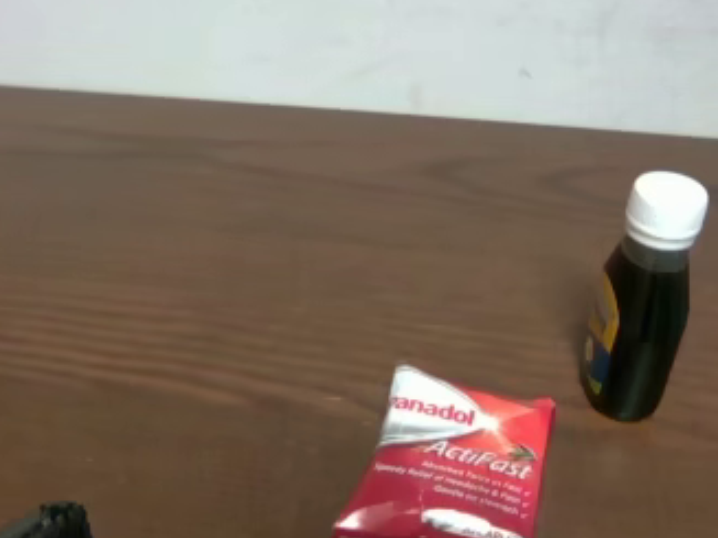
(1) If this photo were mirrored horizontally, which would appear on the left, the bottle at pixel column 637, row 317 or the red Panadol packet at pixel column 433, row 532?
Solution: the bottle
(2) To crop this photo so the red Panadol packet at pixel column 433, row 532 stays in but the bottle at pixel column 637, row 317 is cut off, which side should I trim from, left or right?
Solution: right
